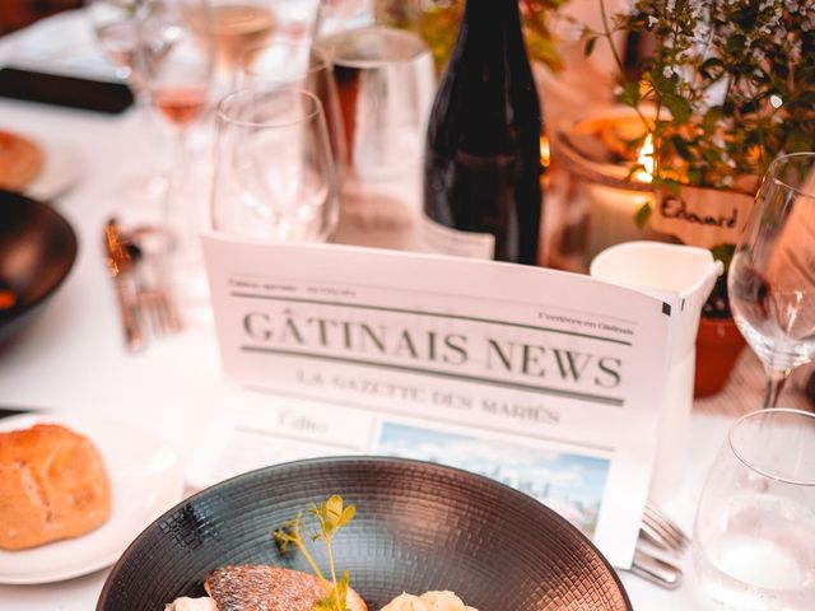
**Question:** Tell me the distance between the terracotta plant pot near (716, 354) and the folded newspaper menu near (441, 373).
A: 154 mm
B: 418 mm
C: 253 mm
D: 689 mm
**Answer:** A

